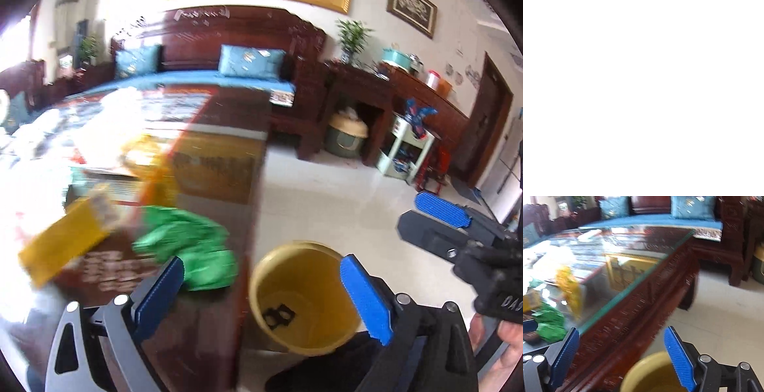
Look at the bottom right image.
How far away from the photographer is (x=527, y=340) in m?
0.214

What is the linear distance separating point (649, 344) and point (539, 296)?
36.3 centimetres

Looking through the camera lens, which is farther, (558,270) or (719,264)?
(719,264)

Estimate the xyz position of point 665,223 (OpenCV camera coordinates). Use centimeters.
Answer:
(22.3, -64.2, 127.2)

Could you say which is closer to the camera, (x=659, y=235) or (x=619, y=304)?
(x=619, y=304)

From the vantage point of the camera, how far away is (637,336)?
431 millimetres

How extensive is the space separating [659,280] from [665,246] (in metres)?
0.133

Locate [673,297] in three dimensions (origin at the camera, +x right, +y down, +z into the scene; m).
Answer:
(0.120, 0.014, 0.602)

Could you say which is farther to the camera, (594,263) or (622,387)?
(594,263)

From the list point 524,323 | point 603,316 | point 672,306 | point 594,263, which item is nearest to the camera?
point 524,323

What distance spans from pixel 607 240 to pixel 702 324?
2.415 ft

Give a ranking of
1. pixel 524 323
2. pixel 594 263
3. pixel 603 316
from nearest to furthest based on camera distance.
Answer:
1. pixel 524 323
2. pixel 603 316
3. pixel 594 263

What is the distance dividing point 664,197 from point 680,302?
1.332m

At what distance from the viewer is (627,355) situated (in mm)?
402

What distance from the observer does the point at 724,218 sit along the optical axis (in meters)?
0.906

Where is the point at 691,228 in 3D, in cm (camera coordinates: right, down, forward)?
(40.2, -51.9, 107.9)

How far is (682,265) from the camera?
2.214 ft

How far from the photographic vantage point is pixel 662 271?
0.511 metres

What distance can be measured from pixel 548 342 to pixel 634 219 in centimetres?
170.7

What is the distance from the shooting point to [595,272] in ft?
1.362

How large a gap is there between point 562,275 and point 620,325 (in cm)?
19.2

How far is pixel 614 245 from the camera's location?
60.2 cm

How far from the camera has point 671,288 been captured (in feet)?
1.930
